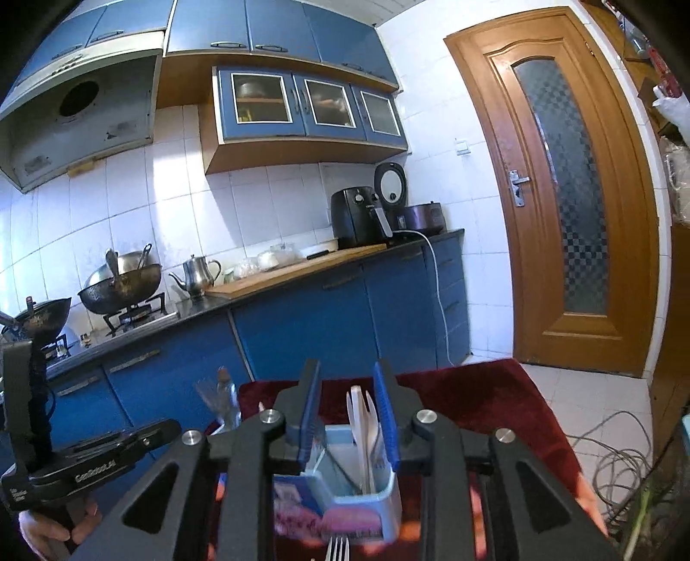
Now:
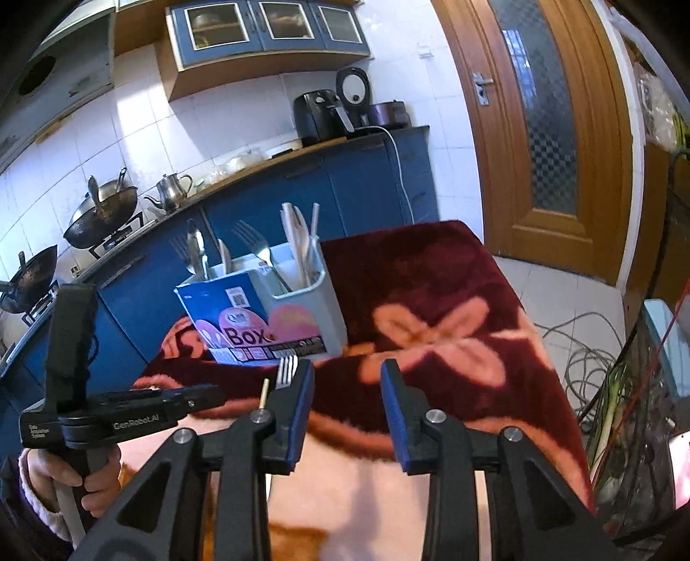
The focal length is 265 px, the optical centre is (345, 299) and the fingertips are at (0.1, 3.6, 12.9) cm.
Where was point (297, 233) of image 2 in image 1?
[365, 421]
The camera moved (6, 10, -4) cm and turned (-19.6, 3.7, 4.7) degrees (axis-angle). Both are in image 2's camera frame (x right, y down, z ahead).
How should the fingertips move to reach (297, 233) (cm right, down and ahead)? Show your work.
Match in image 1: (365, 421)
Lens distortion: too large to triangulate
Depth by eye ≈ 28.0 cm
Right of the camera ≈ -5.2 cm
Down from the camera ≈ -7.1 cm
From the fingertips = (right, down, depth) - fingertips = (-5.2, -7.1, 28.0) - (0.1, 3.6, 12.9) = (-5.3, -10.7, 15.1) cm
Between the fingers? no
